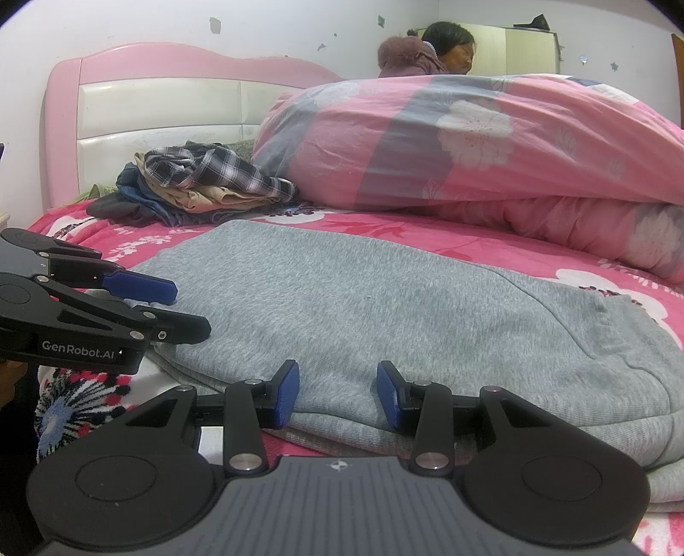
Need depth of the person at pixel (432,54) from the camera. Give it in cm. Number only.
79.0
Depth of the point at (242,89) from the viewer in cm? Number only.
102.5
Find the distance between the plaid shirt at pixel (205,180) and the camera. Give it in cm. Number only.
46.1
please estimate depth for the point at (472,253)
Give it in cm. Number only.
43.1
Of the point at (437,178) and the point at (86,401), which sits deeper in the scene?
point at (437,178)
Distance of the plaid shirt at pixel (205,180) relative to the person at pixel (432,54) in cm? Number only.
85.3
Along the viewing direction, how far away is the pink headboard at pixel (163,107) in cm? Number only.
82.1
